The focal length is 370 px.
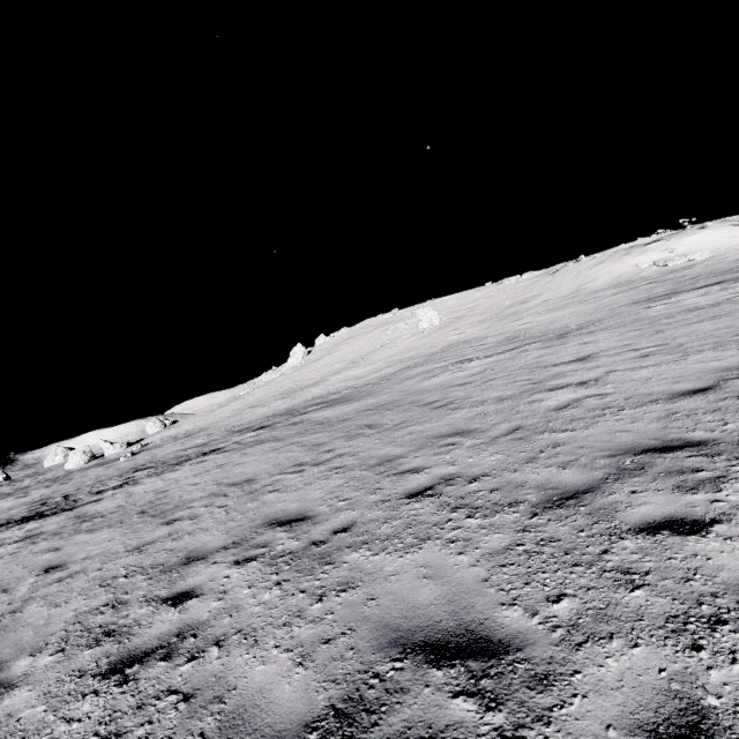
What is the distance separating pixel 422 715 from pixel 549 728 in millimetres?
786

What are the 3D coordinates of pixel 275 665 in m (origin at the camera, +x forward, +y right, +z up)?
(3.27, -0.83, -2.62)

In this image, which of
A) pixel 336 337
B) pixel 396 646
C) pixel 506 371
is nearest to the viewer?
pixel 396 646

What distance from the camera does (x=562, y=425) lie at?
6984mm

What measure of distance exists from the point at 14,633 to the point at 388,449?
272 inches

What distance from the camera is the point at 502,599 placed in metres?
3.23

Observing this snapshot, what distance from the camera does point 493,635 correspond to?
2.89 meters

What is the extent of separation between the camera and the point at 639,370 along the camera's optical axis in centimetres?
903

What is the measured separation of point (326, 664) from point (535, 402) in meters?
7.60

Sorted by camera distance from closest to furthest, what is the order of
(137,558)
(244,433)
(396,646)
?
(396,646) → (137,558) → (244,433)

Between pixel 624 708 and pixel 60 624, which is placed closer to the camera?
pixel 624 708

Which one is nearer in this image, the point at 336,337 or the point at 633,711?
the point at 633,711

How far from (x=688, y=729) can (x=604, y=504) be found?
244 centimetres

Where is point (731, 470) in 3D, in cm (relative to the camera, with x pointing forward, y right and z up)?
(407, 399, -111)

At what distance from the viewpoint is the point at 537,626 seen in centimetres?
286

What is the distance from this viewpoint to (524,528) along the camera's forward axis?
4164 mm

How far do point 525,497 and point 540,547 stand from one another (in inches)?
44.5

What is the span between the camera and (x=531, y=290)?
1550 inches

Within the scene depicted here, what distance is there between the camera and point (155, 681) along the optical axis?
3.52 meters

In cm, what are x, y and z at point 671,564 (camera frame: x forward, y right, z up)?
(306, 250, -161)

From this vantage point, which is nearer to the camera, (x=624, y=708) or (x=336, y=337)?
(x=624, y=708)

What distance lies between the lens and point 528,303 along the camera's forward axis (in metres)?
35.0

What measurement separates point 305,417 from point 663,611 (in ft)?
56.4
